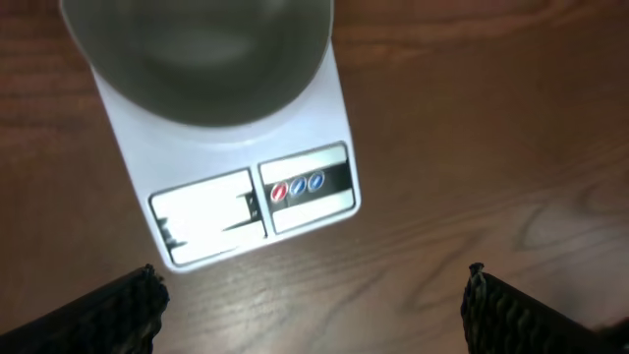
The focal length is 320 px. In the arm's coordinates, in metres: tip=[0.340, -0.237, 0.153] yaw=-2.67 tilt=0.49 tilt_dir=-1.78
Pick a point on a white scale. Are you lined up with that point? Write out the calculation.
White scale: pixel (241, 186)
Where the gripper would land: (251, 208)
Gap right in the image ≈ -0.008 m
Gap up in the image ≈ 0.017 m
Image right, in the arm's axes = (cos(yaw), sin(yaw)) = (cos(-2.67), sin(-2.67)) = (-0.891, -0.454)
Image up, in the arm's axes = (-sin(yaw), cos(yaw)) = (0.454, -0.891)
Move = gap right × image right + gap up × image up = -0.008 × (-0.891, -0.454) + 0.017 × (0.454, -0.891) = (0.015, -0.012) m
Target = tip + move = (0.340, -0.237) + (0.015, -0.012) = (0.355, -0.249) m
Distance to move = √(0.015² + (-0.012)²) = 0.019 m
Lined up (within 0.02 m)? 0.019 < 0.02, so yes
